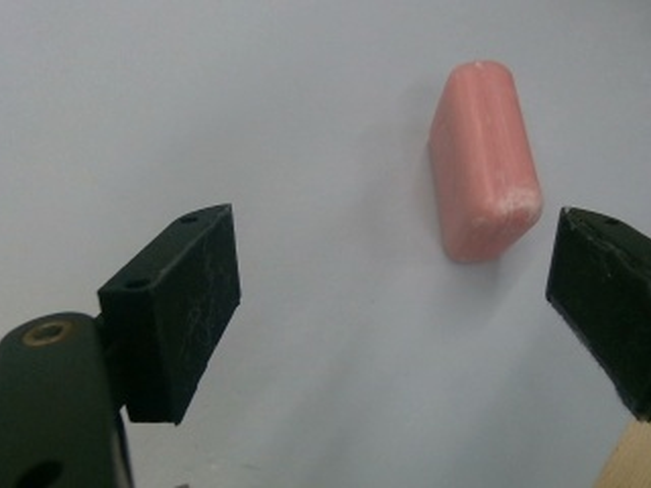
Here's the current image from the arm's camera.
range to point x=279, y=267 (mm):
207
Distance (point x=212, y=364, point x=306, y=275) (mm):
55
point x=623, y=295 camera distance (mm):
76
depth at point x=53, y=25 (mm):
267
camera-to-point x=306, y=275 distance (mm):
205
